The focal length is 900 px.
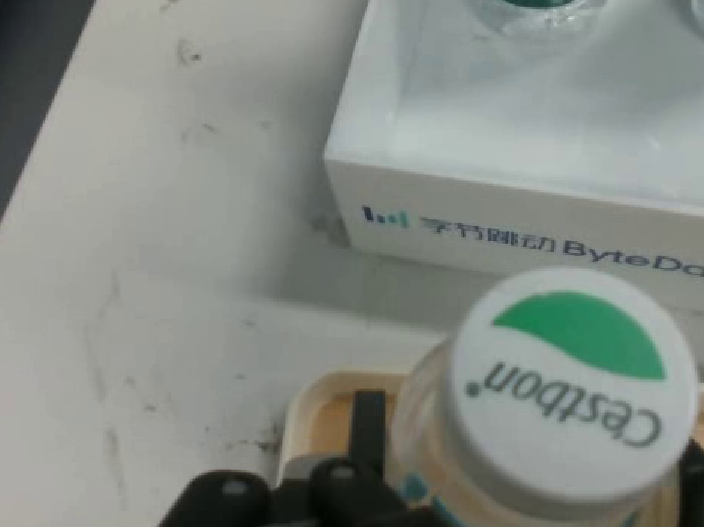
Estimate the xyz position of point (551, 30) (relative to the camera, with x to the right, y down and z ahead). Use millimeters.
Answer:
(87, -102, 397)

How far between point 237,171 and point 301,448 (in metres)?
0.13

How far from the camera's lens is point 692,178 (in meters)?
0.37

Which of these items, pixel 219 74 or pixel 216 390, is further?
pixel 219 74

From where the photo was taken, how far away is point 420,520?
11.3cm

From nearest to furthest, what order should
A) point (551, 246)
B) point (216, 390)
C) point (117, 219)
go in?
1. point (551, 246)
2. point (216, 390)
3. point (117, 219)

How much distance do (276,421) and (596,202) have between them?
0.15 m

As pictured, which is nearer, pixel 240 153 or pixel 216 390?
pixel 216 390

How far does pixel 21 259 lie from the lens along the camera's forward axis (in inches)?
16.04

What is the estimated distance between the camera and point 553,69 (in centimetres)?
40.3

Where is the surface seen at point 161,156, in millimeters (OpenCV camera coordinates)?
(-88, -49, 418)

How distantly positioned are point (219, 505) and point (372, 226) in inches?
9.31

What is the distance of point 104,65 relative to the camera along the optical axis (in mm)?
443

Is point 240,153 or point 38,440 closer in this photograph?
point 38,440

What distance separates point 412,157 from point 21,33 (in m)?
0.34

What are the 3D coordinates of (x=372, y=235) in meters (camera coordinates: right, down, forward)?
(0.008, -0.011, 0.364)

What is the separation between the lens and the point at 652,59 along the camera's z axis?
1.302ft

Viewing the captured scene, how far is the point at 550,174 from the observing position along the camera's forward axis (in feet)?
1.26

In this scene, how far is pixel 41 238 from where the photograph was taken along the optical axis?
1.346 ft

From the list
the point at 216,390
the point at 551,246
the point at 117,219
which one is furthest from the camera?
the point at 117,219

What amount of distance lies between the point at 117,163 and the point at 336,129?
5.46 inches

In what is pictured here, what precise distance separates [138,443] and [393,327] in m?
0.11

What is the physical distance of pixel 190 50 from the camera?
43.9 cm
